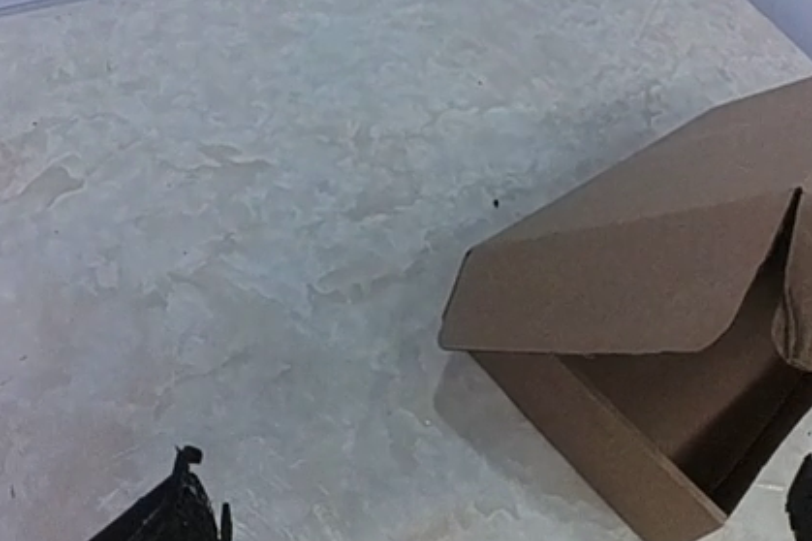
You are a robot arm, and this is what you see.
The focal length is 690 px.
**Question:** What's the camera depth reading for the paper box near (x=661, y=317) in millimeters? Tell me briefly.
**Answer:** It's roughly 220 millimeters from the lens.

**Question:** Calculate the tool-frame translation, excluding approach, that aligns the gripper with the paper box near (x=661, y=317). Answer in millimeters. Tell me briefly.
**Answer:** Shift 55 millimeters right and 53 millimeters down.

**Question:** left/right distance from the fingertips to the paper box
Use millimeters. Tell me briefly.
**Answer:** About 55 millimeters right, I think.

